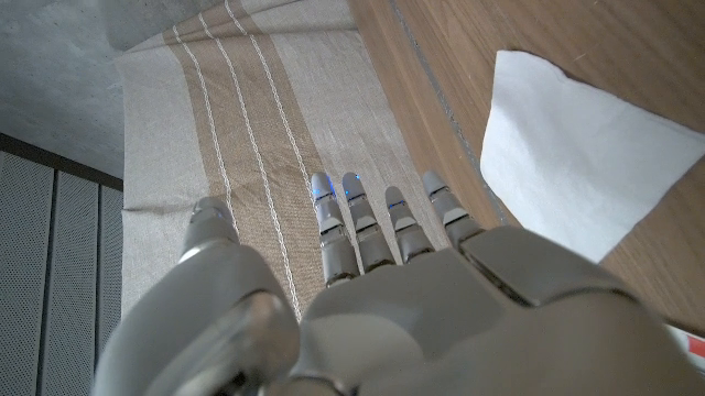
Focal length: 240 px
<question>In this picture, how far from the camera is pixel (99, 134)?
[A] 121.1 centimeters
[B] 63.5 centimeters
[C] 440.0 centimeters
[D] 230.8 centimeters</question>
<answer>[A]</answer>
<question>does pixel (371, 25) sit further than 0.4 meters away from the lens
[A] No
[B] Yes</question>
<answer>[B]</answer>
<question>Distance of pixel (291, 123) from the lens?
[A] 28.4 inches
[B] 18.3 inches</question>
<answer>[A]</answer>
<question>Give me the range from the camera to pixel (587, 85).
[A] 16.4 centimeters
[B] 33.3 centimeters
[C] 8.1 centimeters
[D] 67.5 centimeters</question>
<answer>[A]</answer>
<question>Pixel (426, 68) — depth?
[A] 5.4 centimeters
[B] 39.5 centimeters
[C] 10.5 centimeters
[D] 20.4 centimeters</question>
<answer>[B]</answer>
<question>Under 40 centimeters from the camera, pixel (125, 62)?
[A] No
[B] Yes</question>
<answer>[A]</answer>
